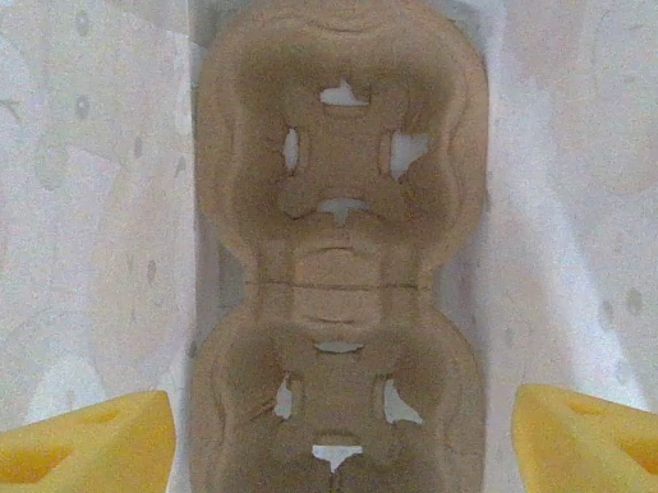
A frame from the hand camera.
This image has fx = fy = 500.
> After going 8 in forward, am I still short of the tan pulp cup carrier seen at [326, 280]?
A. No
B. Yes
A
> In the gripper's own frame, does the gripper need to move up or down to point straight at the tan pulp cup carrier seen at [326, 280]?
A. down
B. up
A
